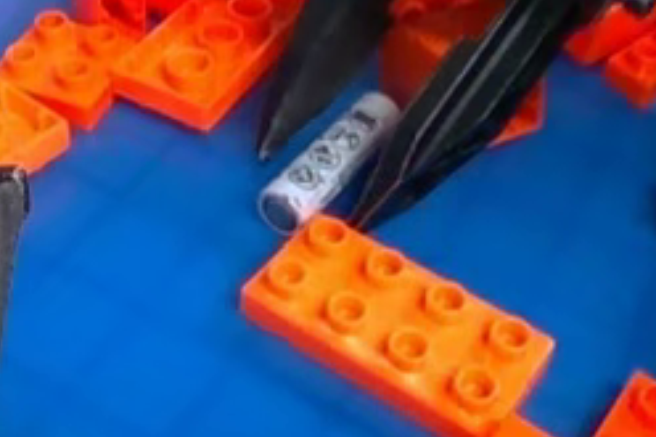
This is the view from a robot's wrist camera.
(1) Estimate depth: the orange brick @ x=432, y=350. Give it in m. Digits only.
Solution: 0.209
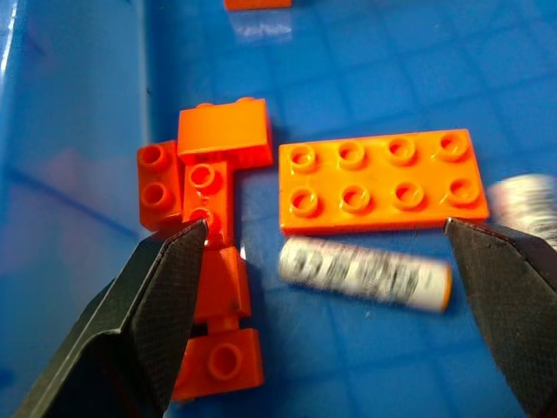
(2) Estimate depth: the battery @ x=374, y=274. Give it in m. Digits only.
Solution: 0.100
